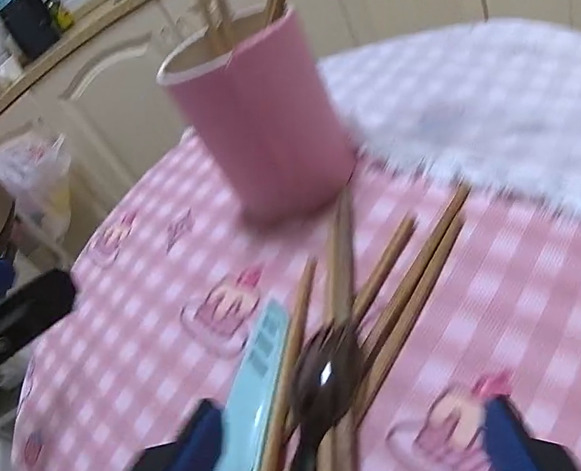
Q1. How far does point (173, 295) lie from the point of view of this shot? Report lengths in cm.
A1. 26.9 cm

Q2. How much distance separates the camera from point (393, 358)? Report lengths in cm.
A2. 18.1 cm

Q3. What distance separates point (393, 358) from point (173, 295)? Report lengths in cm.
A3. 14.8 cm

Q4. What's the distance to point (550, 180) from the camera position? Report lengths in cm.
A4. 20.0 cm

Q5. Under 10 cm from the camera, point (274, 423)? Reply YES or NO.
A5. NO

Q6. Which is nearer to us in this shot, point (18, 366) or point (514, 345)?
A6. point (514, 345)

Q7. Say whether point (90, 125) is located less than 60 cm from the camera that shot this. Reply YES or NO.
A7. NO

